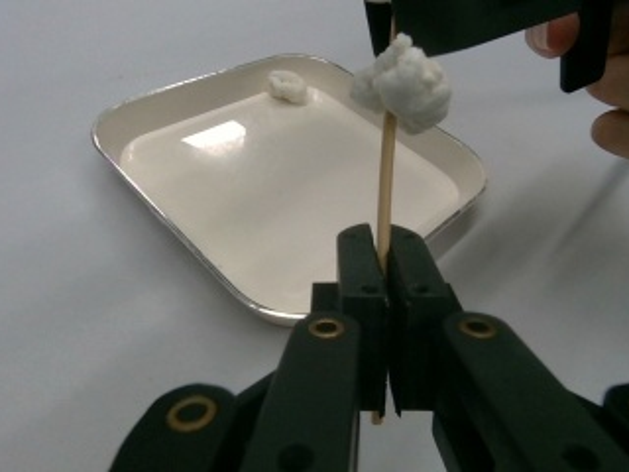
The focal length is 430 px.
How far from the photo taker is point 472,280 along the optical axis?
0.186 metres

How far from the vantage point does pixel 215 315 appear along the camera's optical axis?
0.159 metres

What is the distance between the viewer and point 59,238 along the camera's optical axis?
0.174 metres

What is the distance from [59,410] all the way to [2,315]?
4.3 centimetres

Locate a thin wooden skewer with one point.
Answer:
[386, 181]

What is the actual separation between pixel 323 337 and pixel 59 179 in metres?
0.178

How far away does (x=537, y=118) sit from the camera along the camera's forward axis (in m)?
0.292

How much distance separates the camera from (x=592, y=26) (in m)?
0.133

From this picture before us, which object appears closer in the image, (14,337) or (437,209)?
(14,337)

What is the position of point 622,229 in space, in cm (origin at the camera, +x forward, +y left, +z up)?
(22.3, -16.7, 0.4)

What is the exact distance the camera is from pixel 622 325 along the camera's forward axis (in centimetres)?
17.9

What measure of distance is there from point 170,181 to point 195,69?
10.9cm

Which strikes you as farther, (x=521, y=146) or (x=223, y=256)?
(x=521, y=146)

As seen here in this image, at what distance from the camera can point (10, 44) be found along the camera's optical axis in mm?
266

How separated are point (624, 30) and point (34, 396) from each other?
22.9 centimetres

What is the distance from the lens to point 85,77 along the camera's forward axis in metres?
0.252

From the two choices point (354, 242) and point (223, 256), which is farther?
point (223, 256)

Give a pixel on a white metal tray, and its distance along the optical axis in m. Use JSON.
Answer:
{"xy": [287, 215], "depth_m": 0.197}

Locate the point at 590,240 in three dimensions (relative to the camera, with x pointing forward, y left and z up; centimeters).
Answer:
(21.3, -14.2, -0.3)
